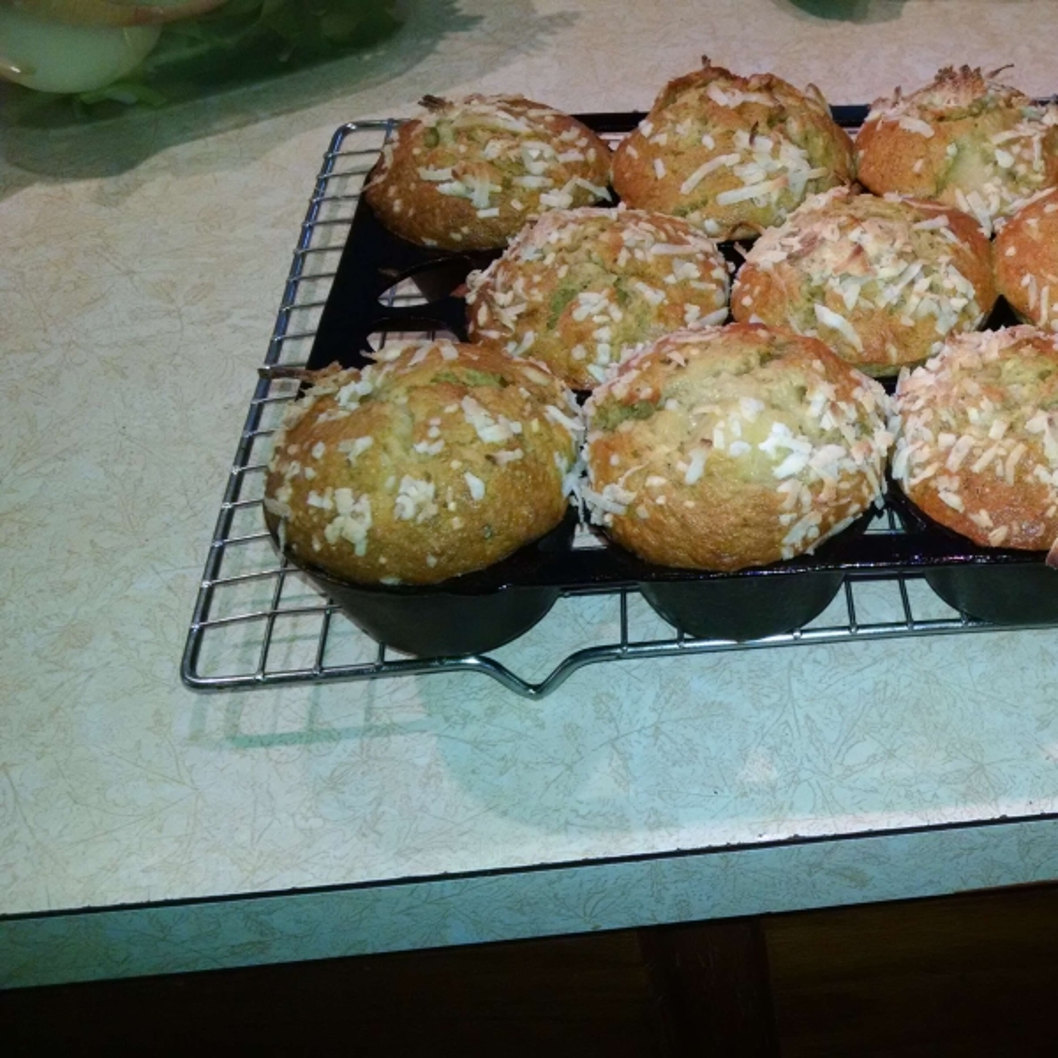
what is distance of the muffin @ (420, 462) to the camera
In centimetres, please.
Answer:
41.3
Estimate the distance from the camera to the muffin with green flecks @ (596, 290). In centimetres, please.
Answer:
46.2
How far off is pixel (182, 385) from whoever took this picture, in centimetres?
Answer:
54.6
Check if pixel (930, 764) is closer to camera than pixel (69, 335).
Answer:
yes
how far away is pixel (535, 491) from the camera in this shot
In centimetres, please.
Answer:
41.7
